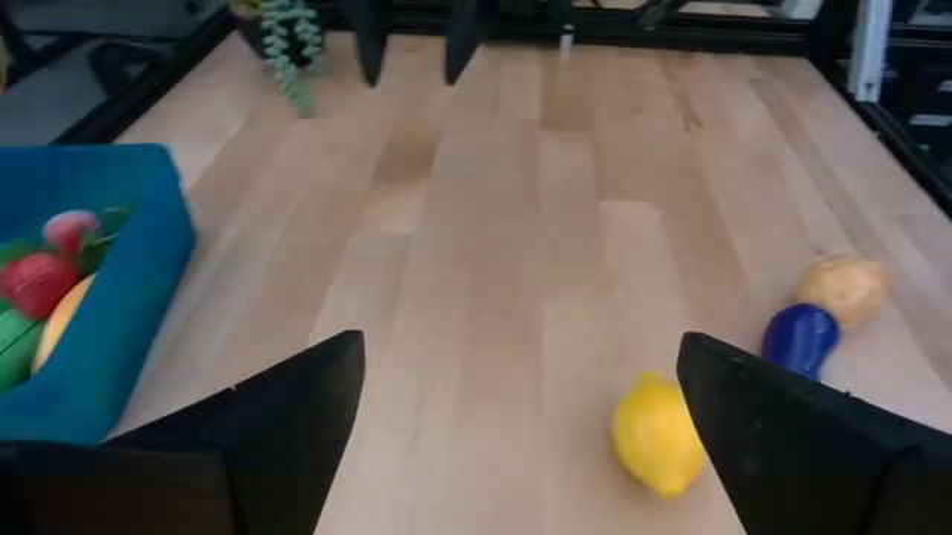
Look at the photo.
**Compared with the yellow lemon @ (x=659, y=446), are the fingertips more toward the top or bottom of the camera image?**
Top

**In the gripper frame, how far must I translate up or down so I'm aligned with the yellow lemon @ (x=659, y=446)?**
9.2 centimetres down

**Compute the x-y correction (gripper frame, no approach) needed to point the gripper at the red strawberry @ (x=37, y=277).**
24.8 centimetres left; 3.4 centimetres down

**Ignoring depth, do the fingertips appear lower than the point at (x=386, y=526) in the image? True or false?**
False

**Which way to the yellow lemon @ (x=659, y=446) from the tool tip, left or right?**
Right

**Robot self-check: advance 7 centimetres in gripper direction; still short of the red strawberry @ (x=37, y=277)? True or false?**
True

